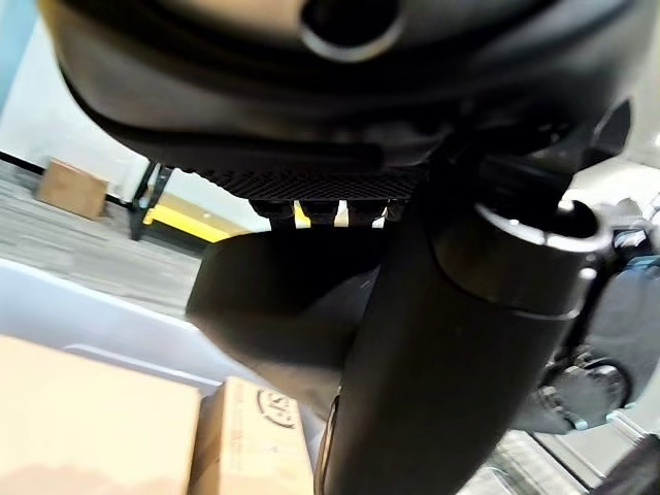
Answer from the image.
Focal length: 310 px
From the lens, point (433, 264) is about 6.5 centimetres away.
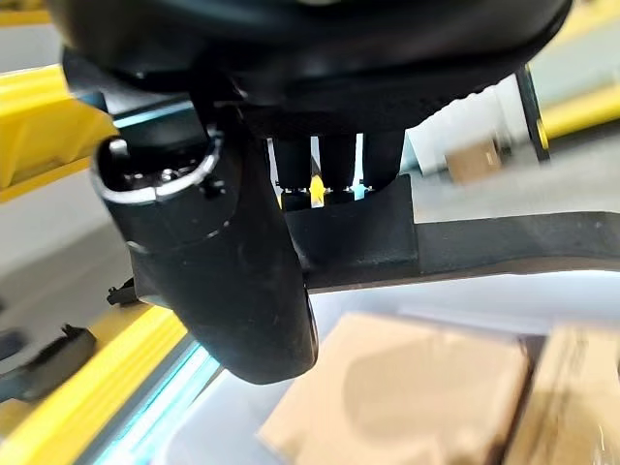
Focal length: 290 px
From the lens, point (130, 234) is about 6.3 centimetres away.
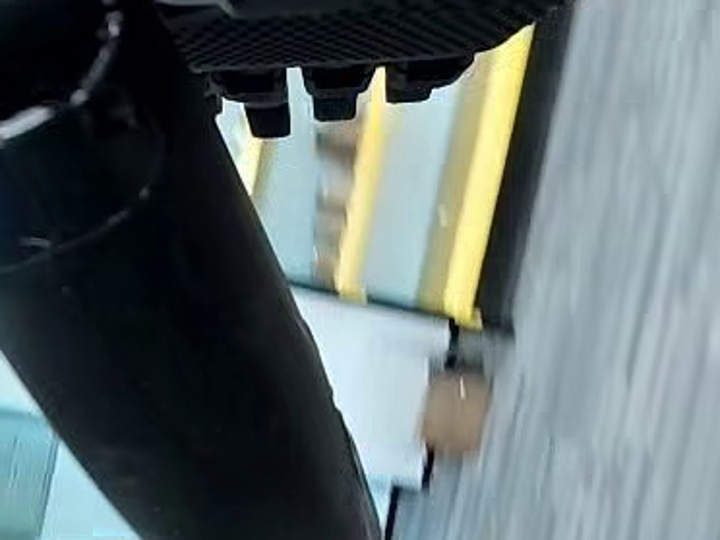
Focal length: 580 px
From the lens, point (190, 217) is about 6.5 centimetres away.
